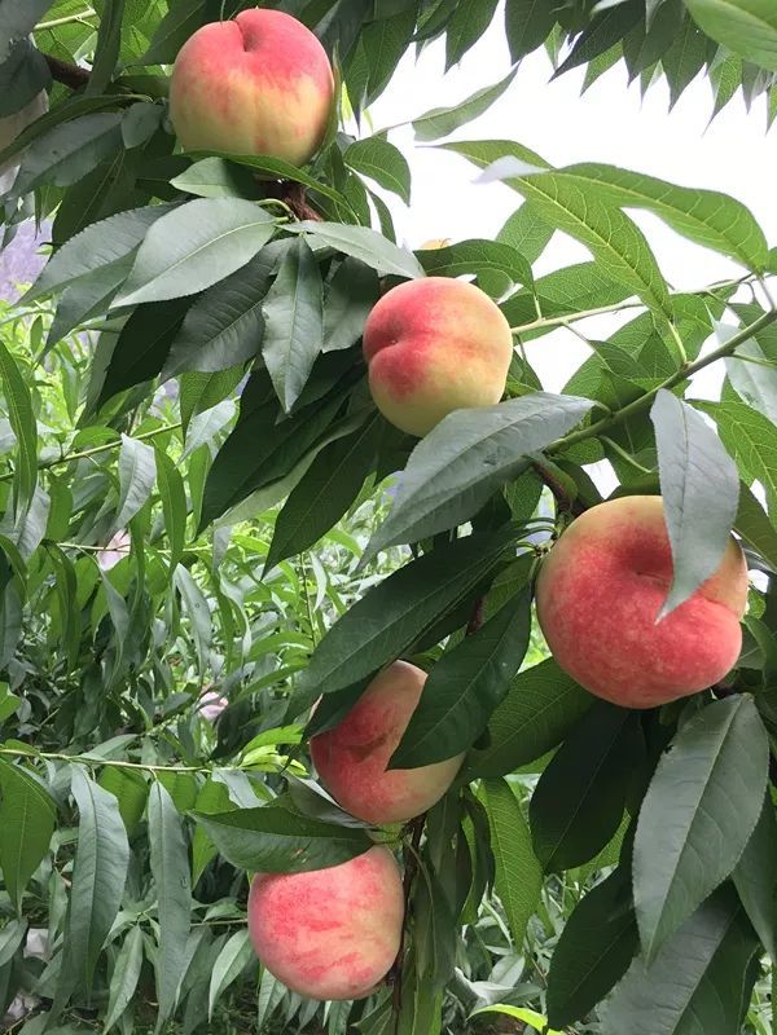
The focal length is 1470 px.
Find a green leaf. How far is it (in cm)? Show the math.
Location: (698, 815)
Edges: (646, 955), (745, 696)
Span in the image = √((745 − 646)² + (955 − 696)²) = 277 px
Actual span ≈ 10.3 cm
Depth = focal length × actual span ÷ span in the image = 1470 × 10.3 ÷ 277 = 54.7 cm
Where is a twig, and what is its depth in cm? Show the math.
Location: (405, 893)
Edges: (395, 1033), (416, 818)
Span in the image = √((416 − 395)² + (1033 − 818)²) = 216 px
Actual span ≈ 10.4 cm
Depth = focal length × actual span ÷ span in the image = 1470 × 10.4 ÷ 216 = 70.8 cm
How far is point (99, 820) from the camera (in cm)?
92.6
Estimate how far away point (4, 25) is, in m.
0.710
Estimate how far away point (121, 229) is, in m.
0.661
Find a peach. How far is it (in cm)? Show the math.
Location: (630, 604)
Edges: (560, 542), (720, 677)
Span in the image = √((720 − 560)² + (677 − 542)²) = 209 px
Actual span ≈ 8.2 cm
Depth = focal length × actual span ÷ span in the image = 1470 × 8.2 ÷ 209 = 57.7 cm
